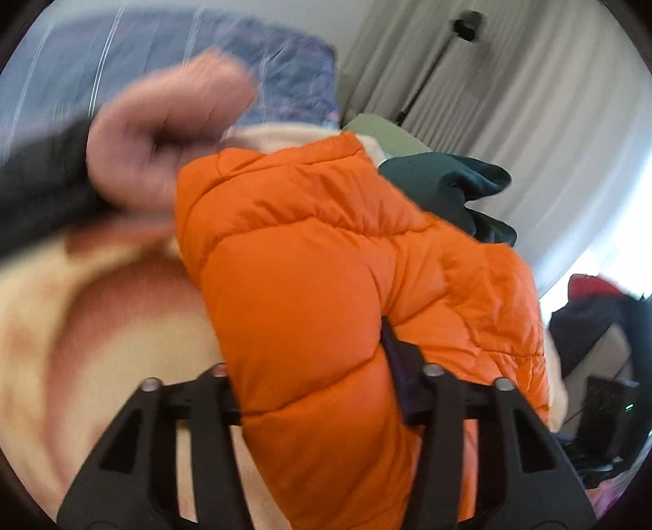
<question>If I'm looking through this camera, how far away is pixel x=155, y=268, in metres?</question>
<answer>0.150 m</answer>
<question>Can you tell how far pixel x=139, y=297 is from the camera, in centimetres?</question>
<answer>12.9 cm</answer>
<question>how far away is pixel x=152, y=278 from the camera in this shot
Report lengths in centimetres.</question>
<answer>14.3 cm</answer>
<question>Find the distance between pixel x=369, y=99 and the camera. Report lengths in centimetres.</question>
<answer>116.1 cm</answer>
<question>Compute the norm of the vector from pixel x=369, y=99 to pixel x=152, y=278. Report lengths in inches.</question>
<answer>55.1 in</answer>
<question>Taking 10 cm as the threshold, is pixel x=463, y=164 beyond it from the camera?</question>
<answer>Yep</answer>
